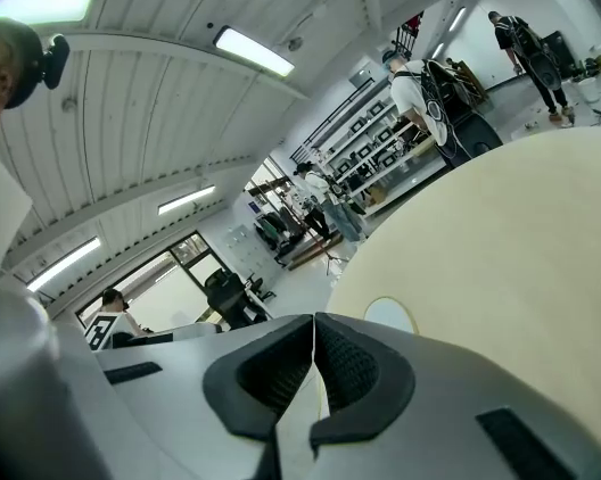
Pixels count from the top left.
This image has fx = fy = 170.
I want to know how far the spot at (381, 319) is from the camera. approx. 0.32 m
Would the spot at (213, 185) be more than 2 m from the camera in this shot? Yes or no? yes
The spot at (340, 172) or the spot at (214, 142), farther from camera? the spot at (340, 172)
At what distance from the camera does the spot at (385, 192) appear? approx. 2.99 m
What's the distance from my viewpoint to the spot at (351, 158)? approx. 2.93 m
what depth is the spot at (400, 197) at approx. 2.98 m
